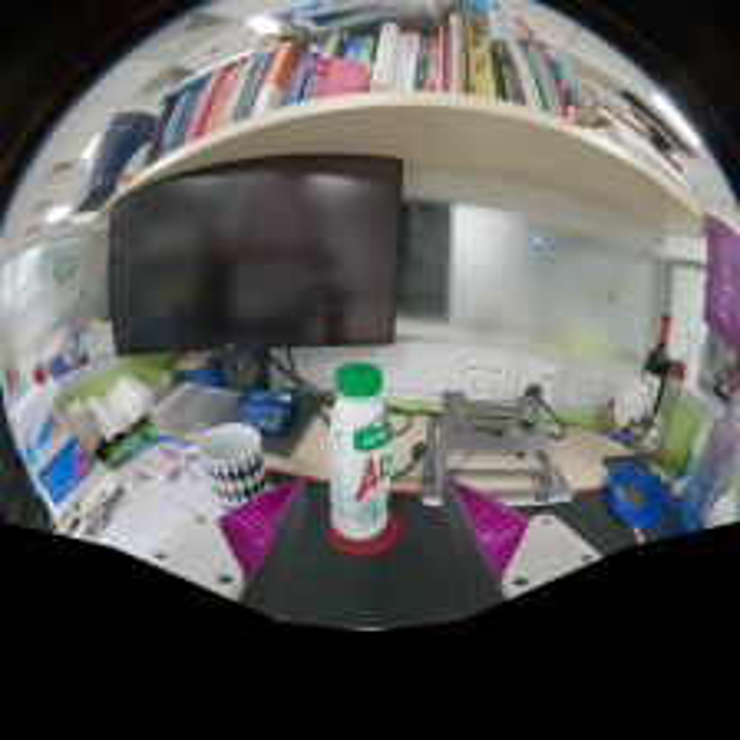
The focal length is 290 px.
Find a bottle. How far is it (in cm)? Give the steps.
Position in the image: (365, 460)
Opposite edges: (332, 452), (391, 452)
Span in the image = 391 - 332 = 59 px
Real span ≈ 5.6 cm
Depth = focal length × real span / span in the image = 290 × 5.6 / 59 = 27.5 cm
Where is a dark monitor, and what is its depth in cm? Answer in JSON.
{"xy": [256, 252], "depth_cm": 40.4}
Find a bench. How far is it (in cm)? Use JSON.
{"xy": [563, 470], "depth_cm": 38.4}
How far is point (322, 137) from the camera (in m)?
0.295
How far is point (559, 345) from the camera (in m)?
0.487
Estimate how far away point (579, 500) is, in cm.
31.2
